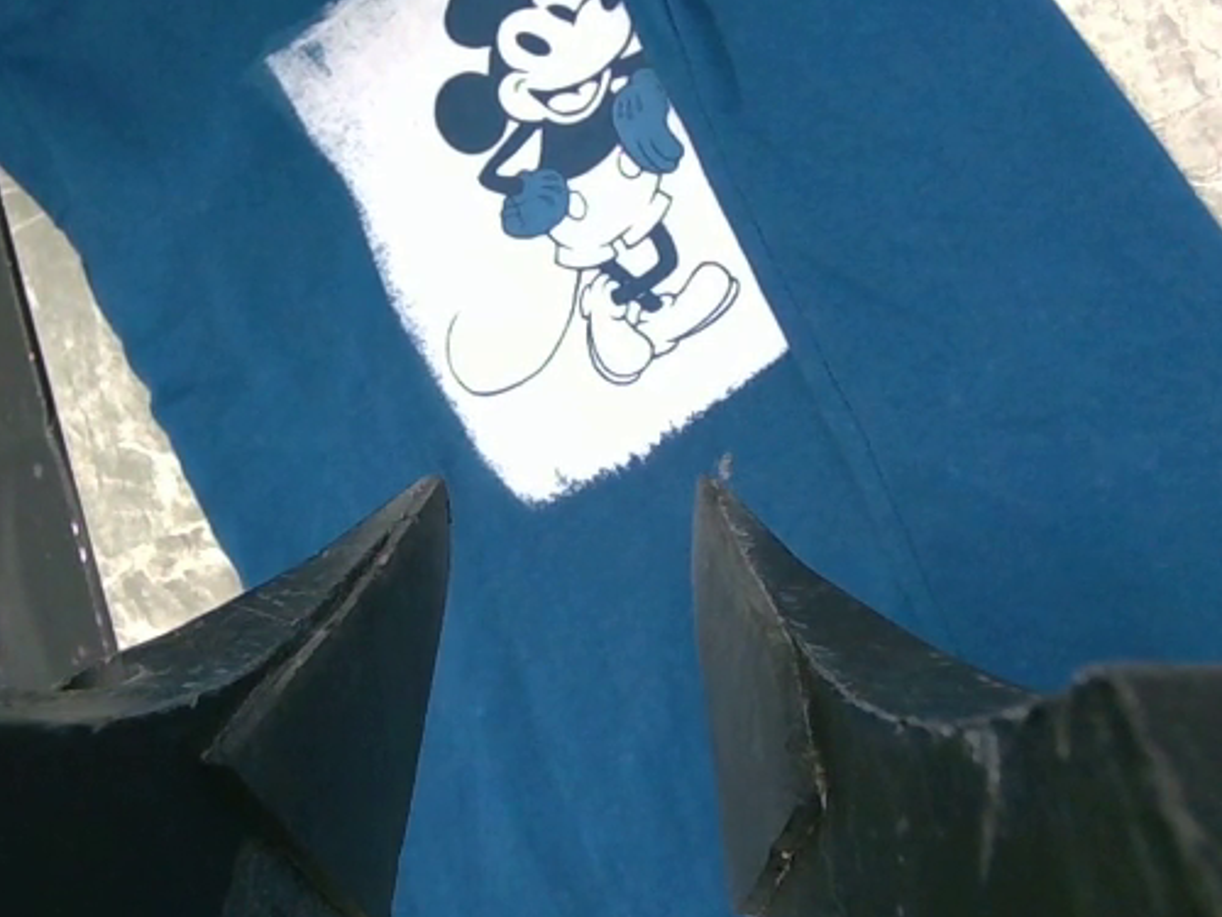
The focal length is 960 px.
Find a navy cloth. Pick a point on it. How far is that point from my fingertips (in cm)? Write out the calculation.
Where the fingertips would meet: pixel (567, 505), depth ≈ 14.9 cm
Navy cloth: pixel (1039, 426), depth ≈ 23.9 cm
Ahead = object depth − fingertip depth = 23.9 − 14.9 = 9.0 cm
Right of the fingertips ≈ 11.5 cm
Down from the fingertips ≈ -0.8 cm
Straight-line distance = √(ahead² + right² + down²) = √(9.0² + 11.5² + (-0.8)²) = 14.6 cm
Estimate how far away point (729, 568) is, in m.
0.110
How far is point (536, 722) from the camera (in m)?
0.300
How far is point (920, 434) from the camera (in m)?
0.251
